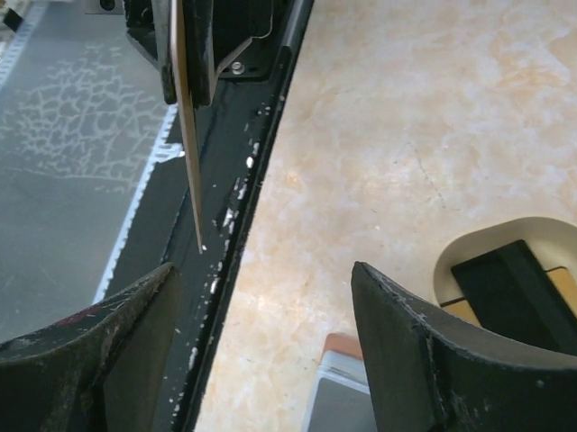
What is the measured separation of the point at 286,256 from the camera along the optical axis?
0.34 metres

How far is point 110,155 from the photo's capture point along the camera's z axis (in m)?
0.45

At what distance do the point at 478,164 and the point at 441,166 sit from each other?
27 millimetres

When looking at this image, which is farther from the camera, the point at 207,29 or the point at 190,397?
the point at 190,397

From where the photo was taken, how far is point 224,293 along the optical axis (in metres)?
0.34

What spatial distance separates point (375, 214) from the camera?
326mm

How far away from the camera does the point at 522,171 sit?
30.2cm

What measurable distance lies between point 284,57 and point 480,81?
19.7cm

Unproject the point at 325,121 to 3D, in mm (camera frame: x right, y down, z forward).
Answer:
(35, -92, 378)

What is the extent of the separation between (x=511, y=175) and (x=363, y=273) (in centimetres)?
23.0

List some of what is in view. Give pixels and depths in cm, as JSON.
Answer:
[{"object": "black card", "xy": [516, 292], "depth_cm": 26.1}]

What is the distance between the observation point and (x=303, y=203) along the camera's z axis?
0.35 meters

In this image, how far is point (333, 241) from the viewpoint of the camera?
1.077 ft

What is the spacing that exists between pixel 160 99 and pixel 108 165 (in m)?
0.10

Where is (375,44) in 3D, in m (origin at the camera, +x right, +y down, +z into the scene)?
(0.087, -0.173, 0.395)

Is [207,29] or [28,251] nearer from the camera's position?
[207,29]

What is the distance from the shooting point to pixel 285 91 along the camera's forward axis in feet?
1.35

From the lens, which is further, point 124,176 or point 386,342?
point 124,176
